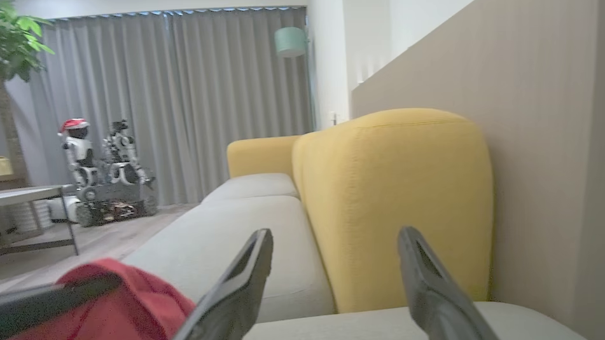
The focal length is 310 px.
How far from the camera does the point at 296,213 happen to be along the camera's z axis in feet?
4.109

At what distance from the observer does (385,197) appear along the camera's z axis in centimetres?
53.7

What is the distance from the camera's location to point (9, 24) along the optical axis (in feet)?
9.398

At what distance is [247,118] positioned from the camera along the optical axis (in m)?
3.747

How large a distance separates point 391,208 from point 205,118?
346.9 centimetres

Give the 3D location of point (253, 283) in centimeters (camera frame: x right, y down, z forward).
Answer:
(-1.4, 3.2, 8.6)

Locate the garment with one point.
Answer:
(114,333)

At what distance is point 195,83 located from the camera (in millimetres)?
3693

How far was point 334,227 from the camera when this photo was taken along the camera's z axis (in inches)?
23.99

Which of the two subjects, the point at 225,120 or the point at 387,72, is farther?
the point at 225,120

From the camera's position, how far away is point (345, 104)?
196.0cm

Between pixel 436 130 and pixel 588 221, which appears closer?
pixel 588 221

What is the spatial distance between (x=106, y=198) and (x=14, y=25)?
5.262 feet

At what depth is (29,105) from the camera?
3549 millimetres

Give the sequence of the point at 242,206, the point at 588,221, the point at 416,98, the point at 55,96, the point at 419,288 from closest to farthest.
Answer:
the point at 419,288 < the point at 588,221 < the point at 416,98 < the point at 242,206 < the point at 55,96

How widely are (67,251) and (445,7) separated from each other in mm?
2633

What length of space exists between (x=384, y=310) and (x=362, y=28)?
1.713 meters

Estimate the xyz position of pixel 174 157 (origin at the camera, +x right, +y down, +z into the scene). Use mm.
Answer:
(-1431, -123, 3721)
